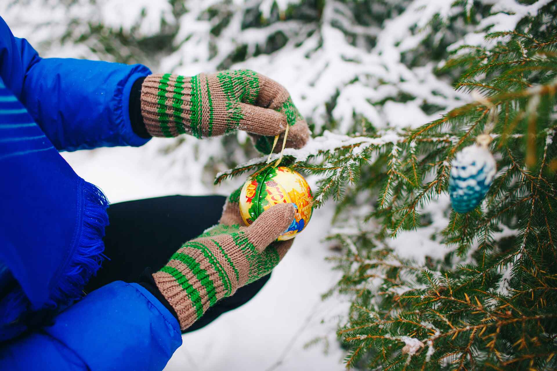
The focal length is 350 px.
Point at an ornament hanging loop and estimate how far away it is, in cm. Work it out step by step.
Location: (282, 149)
Edges: (271, 165), (287, 124)
Apparent size = sqrt((287 - 271)**2 + (165 - 124)**2) = 44 px
Physical size ~ 5.4 cm
Distance from the camera = focal length * physical size / apparent size = 350 * 5.4 / 44 = 43.0 cm
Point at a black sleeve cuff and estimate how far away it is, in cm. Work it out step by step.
Location: (137, 109)
Edges: (135, 80), (139, 136)
Apparent size = sqrt((139 - 135)**2 + (136 - 80)**2) = 56 px
Physical size ~ 7.2 cm
Distance from the camera = focal length * physical size / apparent size = 350 * 7.2 / 56 = 45.0 cm
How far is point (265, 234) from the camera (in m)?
0.399
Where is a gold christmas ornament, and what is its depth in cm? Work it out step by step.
Location: (276, 194)
Edges: (242, 189), (311, 205)
Apparent size = sqrt((311 - 242)**2 + (205 - 189)**2) = 71 px
Physical size ~ 8.7 cm
Distance from the camera = focal length * physical size / apparent size = 350 * 8.7 / 71 = 42.9 cm
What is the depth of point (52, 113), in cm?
42.9
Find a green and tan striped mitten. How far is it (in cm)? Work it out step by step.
Location: (221, 108)
Edges: (141, 98), (303, 118)
Apparent size = sqrt((303 - 141)**2 + (118 - 98)**2) = 163 px
Physical size ~ 20.5 cm
Distance from the camera = focal length * physical size / apparent size = 350 * 20.5 / 163 = 44.0 cm
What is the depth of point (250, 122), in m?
0.436
